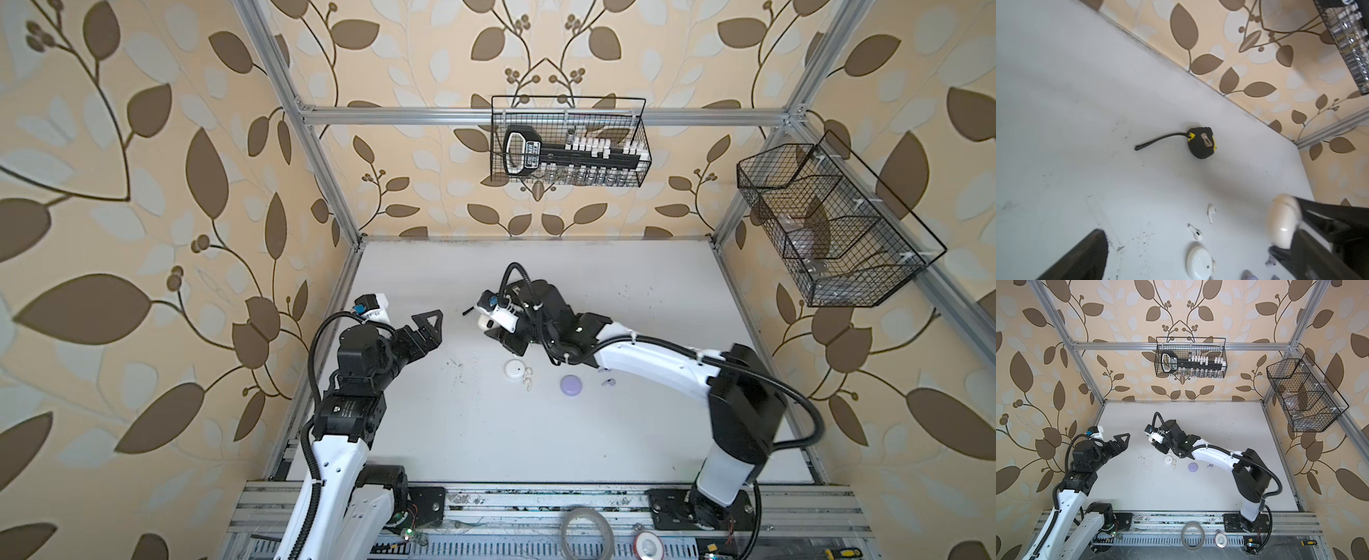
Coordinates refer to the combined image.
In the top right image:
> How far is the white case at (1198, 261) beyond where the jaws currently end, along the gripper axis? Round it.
0.13 m forward.
